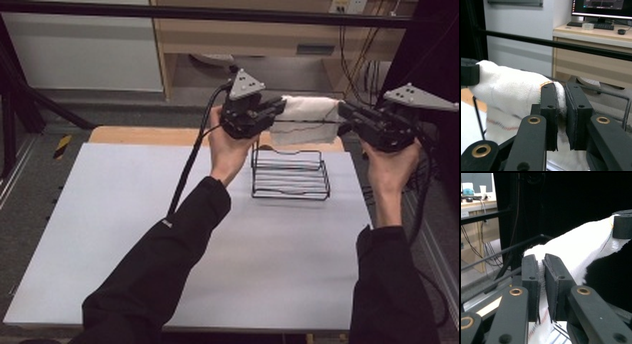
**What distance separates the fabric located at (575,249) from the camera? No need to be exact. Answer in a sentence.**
Along the camera's viewing axis, the fabric located at (575,249) is 14 centimetres out.

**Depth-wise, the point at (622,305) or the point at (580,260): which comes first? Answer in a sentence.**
In this photo, of the point at (622,305) and the point at (580,260), the one closer to the camera is the point at (580,260).

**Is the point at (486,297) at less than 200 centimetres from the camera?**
Yes

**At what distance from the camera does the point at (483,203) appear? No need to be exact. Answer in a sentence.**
The photo places the point at (483,203) at a depth of 132 centimetres.

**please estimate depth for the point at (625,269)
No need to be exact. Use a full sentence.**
The distance between the camera and the point at (625,269) comes out to 113 centimetres.

